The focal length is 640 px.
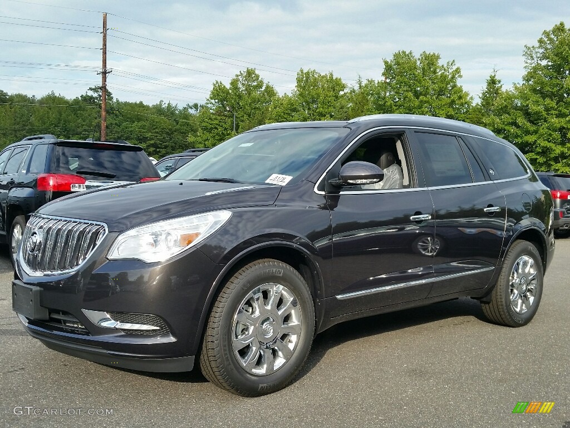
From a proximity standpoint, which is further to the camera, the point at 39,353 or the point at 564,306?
the point at 564,306

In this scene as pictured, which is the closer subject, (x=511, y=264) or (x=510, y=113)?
(x=511, y=264)

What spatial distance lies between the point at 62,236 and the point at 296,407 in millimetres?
1726

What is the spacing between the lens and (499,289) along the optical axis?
577cm

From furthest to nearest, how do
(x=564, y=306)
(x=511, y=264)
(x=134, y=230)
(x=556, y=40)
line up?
(x=556, y=40) > (x=564, y=306) > (x=511, y=264) > (x=134, y=230)

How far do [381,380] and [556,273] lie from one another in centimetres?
629

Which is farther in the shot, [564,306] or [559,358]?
[564,306]

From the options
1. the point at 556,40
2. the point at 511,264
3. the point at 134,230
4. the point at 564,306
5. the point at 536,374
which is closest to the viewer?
the point at 134,230

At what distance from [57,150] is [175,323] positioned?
5702 millimetres

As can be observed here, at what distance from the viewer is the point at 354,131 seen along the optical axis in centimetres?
487

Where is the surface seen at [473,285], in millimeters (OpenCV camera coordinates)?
(1635, 619, 5520)

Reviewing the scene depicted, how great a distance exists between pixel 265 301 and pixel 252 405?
62 centimetres

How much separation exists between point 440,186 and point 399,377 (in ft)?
5.45

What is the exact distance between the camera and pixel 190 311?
357 centimetres

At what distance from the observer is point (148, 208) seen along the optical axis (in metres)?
3.76

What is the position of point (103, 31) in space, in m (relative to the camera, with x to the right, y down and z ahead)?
(-10.96, -11.03, 38.59)

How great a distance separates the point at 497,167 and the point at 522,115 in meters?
30.5

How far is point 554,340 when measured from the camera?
215 inches

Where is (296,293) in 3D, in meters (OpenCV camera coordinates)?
(0.07, 0.50, 4.06)

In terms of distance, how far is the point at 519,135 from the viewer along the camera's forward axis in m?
34.1

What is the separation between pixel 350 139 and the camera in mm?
4789

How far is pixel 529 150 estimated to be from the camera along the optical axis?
34375mm

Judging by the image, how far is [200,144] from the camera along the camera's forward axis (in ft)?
219
